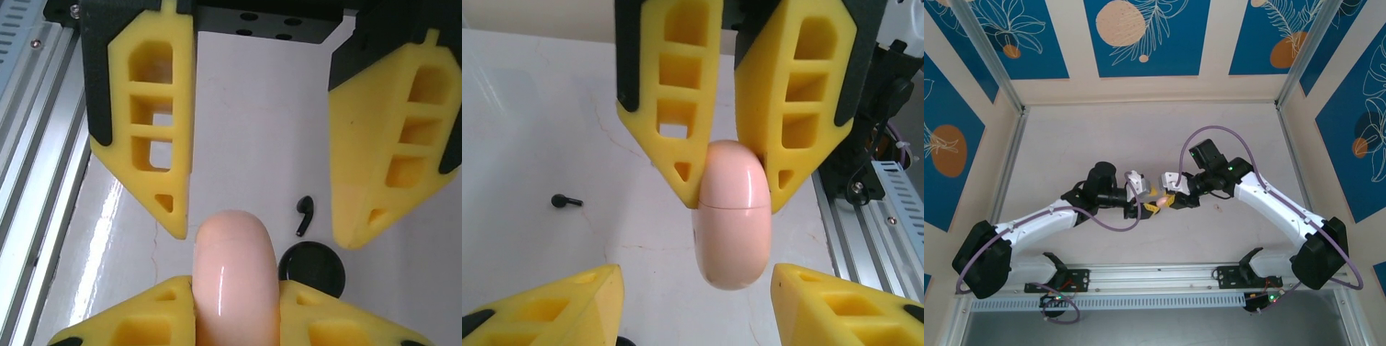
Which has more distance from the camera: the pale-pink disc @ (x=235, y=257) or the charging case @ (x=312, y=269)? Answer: The charging case.
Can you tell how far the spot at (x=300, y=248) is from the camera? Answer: 0.267 metres.
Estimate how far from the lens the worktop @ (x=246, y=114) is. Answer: 0.327 metres.
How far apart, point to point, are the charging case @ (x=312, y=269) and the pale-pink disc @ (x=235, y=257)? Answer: 0.199 metres.
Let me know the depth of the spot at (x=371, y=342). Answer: 0.062 metres.
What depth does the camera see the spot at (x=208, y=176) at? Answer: 0.305 metres.
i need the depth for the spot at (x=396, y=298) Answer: 0.272 metres.
